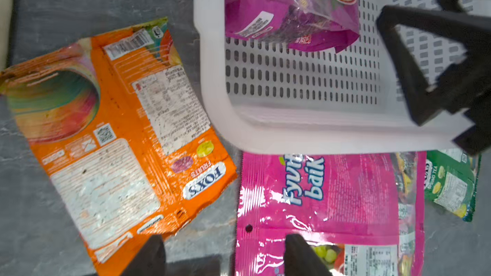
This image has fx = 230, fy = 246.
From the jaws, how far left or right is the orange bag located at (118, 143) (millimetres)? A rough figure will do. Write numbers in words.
Left: seventy-six millimetres.
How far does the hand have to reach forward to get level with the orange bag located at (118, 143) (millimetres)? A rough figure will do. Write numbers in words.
Eighty-two millimetres.
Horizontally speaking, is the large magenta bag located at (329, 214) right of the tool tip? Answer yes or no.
Yes.
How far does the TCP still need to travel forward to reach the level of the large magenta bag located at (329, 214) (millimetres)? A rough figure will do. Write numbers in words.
One hundred ten millimetres.
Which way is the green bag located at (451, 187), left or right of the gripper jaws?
Right.
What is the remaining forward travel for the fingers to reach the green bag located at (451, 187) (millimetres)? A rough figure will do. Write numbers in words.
Two hundred seven millimetres.
